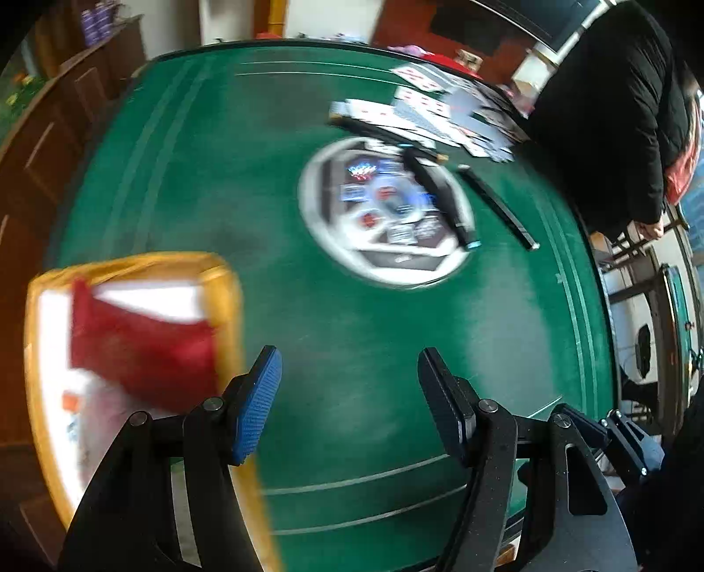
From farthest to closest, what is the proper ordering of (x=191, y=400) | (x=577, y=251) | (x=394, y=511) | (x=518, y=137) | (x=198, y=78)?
1. (x=518, y=137)
2. (x=577, y=251)
3. (x=198, y=78)
4. (x=394, y=511)
5. (x=191, y=400)

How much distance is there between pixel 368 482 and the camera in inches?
7.16

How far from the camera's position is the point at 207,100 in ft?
0.869

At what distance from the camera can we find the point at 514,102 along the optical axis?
445 mm

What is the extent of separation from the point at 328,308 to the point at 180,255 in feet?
0.402

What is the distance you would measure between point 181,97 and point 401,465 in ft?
1.678

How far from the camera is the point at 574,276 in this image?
0.310 metres

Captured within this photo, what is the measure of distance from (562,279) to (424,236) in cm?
23.4

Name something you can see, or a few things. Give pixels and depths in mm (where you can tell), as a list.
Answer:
- box (229, 308)
- red pouch (141, 348): 143 mm

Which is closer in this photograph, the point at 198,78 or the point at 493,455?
the point at 493,455

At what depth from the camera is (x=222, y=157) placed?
0.793ft

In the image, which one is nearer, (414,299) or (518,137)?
(414,299)

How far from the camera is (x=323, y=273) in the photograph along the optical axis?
227 millimetres

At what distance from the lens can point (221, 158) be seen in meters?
0.241

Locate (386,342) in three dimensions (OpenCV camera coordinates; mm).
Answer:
(30, 45, 221)

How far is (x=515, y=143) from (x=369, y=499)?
22.10 inches

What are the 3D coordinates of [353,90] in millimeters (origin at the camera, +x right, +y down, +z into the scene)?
(6, -287, 319)

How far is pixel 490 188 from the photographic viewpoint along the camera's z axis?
30.0 centimetres
